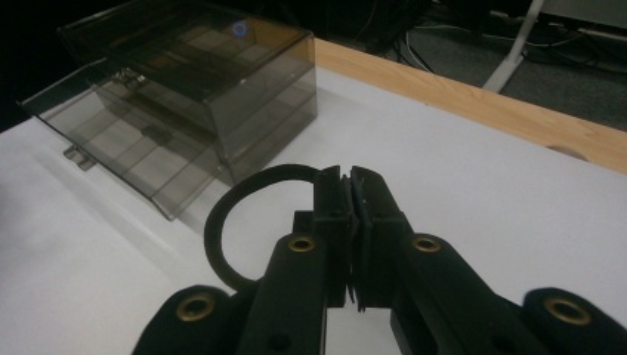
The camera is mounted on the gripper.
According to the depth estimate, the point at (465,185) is 0.307 m from the camera.
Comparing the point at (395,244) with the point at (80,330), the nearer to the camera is the point at (395,244).
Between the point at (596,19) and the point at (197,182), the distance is 1.689 m.
